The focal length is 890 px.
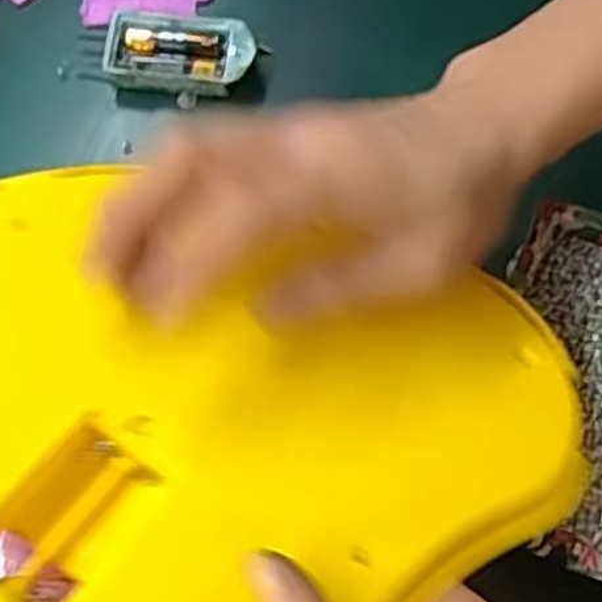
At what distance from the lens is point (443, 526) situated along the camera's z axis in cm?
29.0

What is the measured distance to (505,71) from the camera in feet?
1.097

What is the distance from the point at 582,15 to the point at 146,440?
0.735ft

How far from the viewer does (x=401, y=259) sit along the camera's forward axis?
29.5 cm

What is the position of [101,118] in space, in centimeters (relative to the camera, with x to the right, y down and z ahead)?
(-10.4, -9.5, 47.0)

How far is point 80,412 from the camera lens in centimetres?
27.3

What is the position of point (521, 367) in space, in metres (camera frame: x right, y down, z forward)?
(0.083, 0.025, 0.333)

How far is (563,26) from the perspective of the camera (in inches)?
13.32

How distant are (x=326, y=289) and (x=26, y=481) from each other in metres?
0.110

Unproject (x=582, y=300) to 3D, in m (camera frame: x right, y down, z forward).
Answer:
(0.124, 0.000, 0.389)

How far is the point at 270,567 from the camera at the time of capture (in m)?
0.246

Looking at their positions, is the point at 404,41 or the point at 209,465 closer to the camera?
the point at 209,465

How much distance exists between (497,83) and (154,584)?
21.2 cm

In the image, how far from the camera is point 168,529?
265 millimetres

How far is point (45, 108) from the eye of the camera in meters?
0.474

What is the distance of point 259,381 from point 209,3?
27.5 cm

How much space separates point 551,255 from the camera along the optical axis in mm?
395

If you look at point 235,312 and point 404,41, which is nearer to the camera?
point 235,312
